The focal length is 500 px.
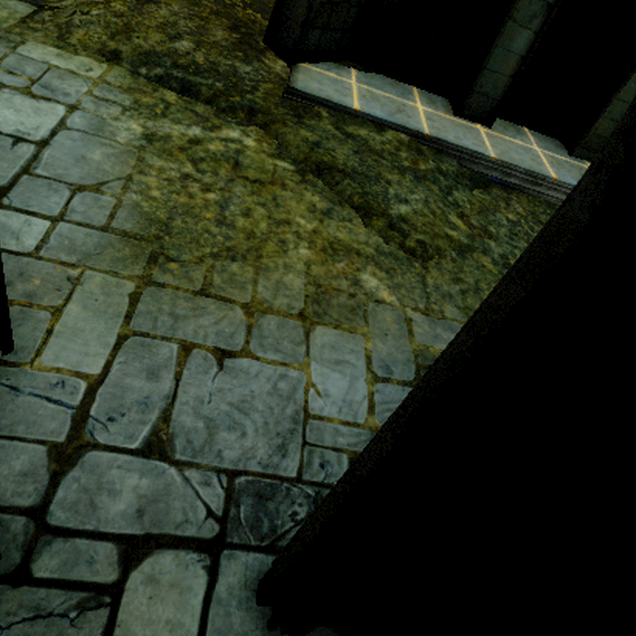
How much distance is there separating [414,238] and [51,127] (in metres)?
3.91

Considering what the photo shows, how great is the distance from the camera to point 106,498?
2.94 metres

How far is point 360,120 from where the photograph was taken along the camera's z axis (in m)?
6.83

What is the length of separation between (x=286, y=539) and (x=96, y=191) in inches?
133

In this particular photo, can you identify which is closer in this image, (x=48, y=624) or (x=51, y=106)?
(x=48, y=624)

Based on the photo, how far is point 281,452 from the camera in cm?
346

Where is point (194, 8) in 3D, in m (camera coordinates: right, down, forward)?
(-1.85, -4.67, 7.22)

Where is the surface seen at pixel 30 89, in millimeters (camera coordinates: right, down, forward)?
(-3007, -2413, 5159)

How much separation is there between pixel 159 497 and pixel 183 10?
6998 mm

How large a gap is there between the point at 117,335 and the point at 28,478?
1.08 m

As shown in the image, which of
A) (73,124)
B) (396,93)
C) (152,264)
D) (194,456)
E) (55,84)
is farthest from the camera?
(396,93)

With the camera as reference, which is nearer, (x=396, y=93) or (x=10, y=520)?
(x=10, y=520)

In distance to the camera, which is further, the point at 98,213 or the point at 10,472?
the point at 98,213

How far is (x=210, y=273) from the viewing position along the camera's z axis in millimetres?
4296

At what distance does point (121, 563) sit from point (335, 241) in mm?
3410

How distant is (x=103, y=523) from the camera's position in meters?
2.86

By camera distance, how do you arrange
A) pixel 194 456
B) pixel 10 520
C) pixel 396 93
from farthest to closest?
pixel 396 93 > pixel 194 456 > pixel 10 520

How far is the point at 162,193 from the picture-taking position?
4.77 meters

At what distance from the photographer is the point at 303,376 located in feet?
12.9

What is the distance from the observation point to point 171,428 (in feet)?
10.9

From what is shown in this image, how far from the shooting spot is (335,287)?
15.4 feet

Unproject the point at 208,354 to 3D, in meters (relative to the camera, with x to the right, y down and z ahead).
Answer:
(-0.81, 0.26, 3.78)

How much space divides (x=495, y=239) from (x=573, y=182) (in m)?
2.56
